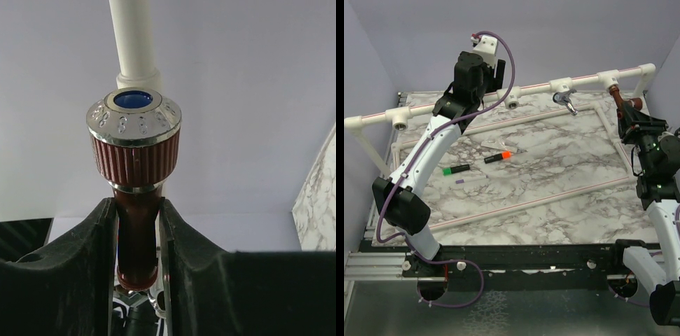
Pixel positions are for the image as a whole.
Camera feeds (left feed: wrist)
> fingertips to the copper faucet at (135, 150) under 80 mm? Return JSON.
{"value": true}
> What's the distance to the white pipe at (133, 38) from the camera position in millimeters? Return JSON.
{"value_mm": 180}
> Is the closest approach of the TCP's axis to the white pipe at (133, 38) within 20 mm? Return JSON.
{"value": false}
